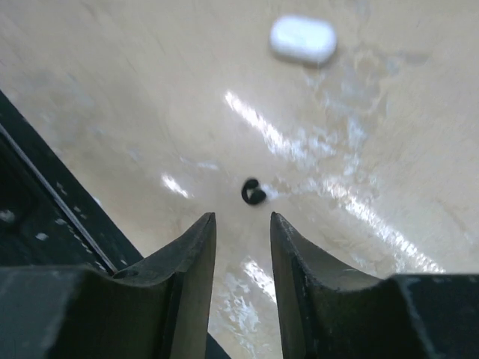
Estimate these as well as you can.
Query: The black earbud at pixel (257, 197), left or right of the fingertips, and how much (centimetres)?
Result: Right 1.2 centimetres.
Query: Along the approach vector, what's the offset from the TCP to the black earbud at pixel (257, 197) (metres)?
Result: 0.088 metres.
